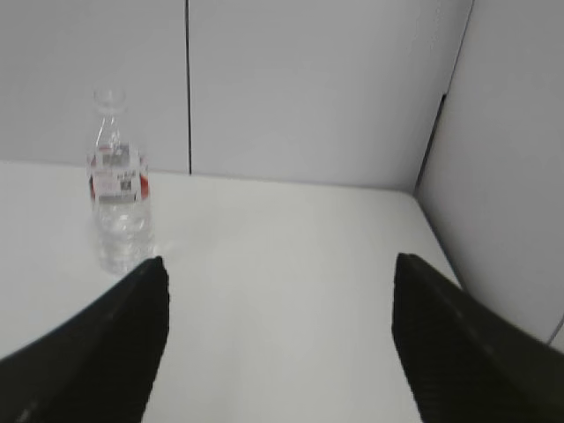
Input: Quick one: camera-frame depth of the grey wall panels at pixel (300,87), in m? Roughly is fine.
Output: Looks like 0.67 metres.
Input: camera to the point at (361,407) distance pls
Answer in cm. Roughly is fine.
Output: Maybe 37 centimetres.
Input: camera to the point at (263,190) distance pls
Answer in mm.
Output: I'd estimate 642 millimetres.
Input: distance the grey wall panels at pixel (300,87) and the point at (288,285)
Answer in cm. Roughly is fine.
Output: Close to 33 centimetres.
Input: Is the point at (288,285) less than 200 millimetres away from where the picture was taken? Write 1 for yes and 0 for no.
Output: 0
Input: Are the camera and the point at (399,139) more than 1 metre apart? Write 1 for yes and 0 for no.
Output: 0
